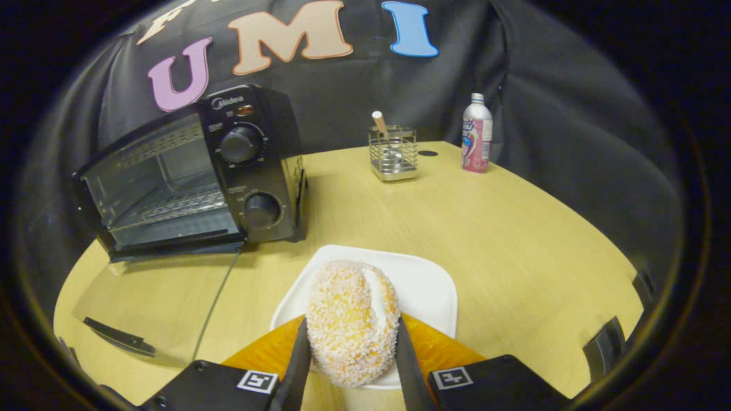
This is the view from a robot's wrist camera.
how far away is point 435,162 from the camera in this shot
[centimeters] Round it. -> 52 centimeters.
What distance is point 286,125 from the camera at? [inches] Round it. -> 10 inches.
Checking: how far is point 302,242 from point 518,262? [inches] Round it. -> 10 inches.
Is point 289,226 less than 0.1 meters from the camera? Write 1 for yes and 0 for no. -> 0
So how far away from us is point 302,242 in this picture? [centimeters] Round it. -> 26 centimeters.
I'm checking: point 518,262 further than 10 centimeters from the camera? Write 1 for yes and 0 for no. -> 1
